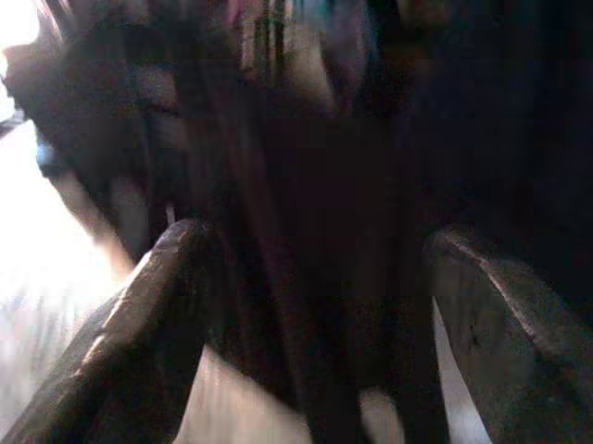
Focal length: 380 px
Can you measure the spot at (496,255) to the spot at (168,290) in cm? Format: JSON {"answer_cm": 6.4}
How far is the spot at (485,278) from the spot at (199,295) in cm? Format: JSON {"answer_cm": 5.5}
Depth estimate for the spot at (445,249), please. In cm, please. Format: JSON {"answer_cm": 8.5}
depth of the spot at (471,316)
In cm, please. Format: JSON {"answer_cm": 7.6}
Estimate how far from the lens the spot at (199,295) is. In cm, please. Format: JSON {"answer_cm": 7.0}
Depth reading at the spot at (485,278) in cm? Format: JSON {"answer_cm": 7.2}
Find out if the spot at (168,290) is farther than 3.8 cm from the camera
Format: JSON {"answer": true}
